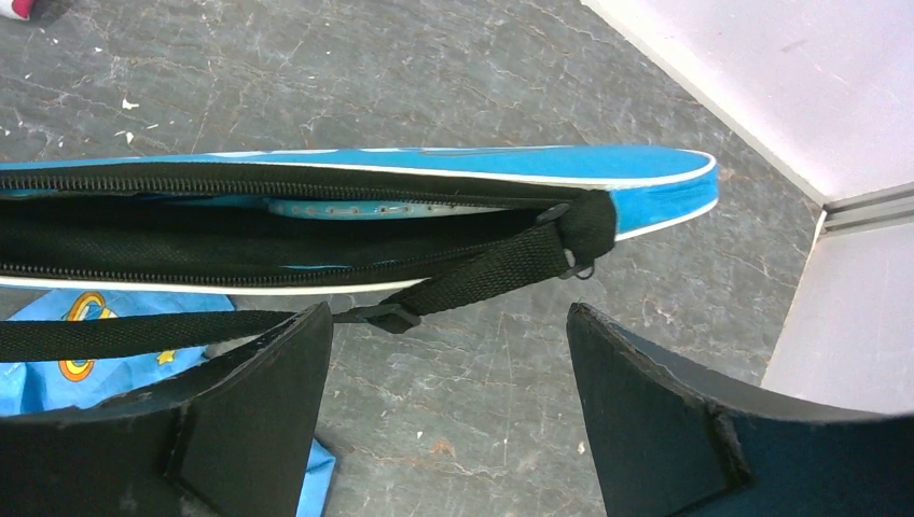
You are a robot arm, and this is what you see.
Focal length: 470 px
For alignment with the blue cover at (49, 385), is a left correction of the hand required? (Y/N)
Y
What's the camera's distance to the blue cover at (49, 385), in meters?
roughly 0.296 m
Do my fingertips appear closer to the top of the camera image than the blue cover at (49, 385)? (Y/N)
Y
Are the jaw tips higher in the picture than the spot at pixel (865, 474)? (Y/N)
Y
